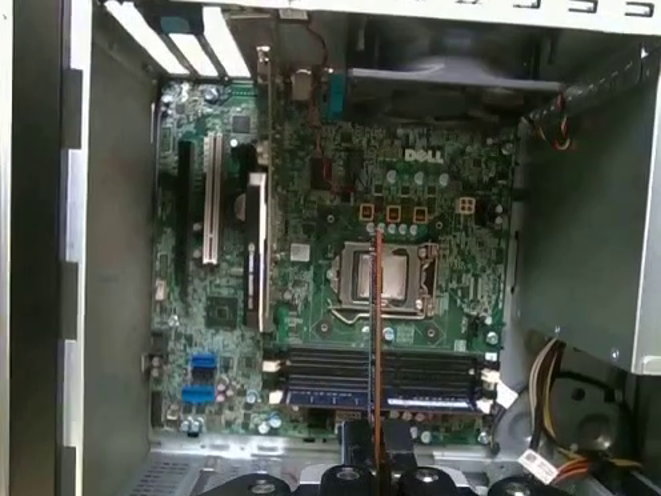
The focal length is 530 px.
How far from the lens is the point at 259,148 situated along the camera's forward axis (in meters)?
0.303

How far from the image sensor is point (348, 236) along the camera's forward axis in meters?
0.365

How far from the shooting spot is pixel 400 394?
1.167ft

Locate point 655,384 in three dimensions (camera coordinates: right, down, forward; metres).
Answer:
(0.228, 0.096, 0.360)

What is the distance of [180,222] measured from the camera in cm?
35.7

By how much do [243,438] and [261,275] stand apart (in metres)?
0.152

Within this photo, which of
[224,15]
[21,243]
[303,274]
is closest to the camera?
[21,243]

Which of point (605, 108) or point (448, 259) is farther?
point (448, 259)

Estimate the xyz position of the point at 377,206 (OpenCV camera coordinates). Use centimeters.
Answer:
(3.2, -2.9, 36.4)

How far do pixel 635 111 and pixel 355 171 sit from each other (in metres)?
0.173

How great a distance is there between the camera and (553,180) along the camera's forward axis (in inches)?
12.64

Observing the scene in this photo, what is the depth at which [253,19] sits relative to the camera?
0.826 ft

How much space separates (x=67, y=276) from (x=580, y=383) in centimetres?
34.6

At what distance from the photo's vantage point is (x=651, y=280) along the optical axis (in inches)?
8.82

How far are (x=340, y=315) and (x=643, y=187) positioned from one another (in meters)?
0.202

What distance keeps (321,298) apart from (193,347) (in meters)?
0.096

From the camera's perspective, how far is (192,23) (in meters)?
0.233

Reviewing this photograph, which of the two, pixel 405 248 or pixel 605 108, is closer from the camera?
pixel 605 108

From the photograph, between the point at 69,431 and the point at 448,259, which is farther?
the point at 448,259

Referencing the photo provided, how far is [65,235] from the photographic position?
21.3 cm

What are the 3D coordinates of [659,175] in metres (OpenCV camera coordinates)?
(0.140, -0.031, 0.223)

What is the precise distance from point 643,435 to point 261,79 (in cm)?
35.3

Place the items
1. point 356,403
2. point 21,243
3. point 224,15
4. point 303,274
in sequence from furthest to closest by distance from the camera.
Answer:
point 303,274
point 356,403
point 224,15
point 21,243
